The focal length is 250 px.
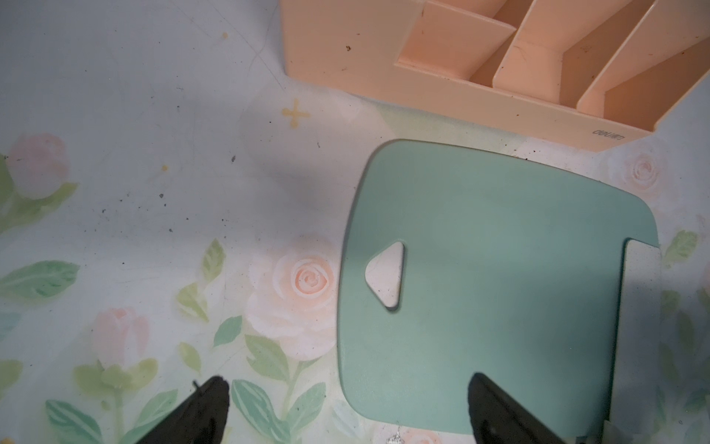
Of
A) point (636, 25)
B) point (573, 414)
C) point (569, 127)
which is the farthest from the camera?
point (573, 414)

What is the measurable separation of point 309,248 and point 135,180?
0.468 ft

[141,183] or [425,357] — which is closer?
[141,183]

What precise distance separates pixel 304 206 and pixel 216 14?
164mm

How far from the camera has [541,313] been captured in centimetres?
24.7

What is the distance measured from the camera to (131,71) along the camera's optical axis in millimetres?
194

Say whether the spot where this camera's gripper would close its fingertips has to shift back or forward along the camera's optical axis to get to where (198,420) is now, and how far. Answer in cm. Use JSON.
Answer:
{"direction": "back", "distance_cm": 2.2}

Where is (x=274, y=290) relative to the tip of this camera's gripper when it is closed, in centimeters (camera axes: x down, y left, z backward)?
(-0.1, 6.3, -11.2)

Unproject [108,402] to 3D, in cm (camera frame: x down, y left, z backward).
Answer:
(12.2, 18.1, -18.5)

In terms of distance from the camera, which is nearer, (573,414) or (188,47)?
(188,47)

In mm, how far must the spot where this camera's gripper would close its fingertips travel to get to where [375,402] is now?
155

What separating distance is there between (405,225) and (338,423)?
0.556 feet

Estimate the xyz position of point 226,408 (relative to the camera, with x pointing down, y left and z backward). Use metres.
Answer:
(0.063, 0.046, -0.092)

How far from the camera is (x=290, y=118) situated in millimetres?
212

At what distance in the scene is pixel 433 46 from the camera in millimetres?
196

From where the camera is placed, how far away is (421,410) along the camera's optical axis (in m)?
0.223

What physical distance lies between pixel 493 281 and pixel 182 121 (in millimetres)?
303

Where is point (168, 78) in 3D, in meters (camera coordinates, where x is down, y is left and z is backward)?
(-0.111, 0.145, -0.198)

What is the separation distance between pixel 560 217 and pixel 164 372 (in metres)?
0.382

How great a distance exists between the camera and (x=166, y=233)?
0.638ft

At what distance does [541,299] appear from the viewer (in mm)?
247

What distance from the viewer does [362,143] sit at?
0.728ft

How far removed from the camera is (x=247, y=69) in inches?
8.17

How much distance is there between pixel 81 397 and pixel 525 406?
375mm

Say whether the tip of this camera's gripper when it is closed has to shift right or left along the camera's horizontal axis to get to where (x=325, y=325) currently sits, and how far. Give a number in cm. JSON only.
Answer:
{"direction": "left", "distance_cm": 2.1}

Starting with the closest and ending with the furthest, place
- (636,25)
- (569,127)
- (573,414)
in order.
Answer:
1. (636,25)
2. (569,127)
3. (573,414)
